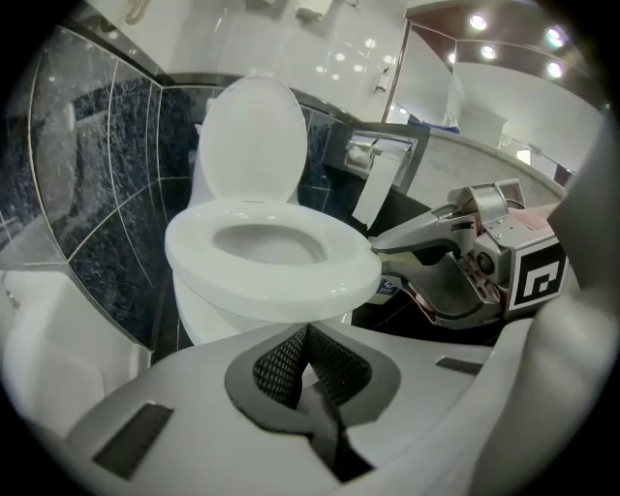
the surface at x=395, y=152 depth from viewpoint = 39.9cm
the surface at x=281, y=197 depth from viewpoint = 50.2cm
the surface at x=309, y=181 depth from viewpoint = 80.8cm
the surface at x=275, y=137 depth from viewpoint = 41.2cm
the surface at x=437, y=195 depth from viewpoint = 31.8cm
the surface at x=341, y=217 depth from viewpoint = 108.9cm
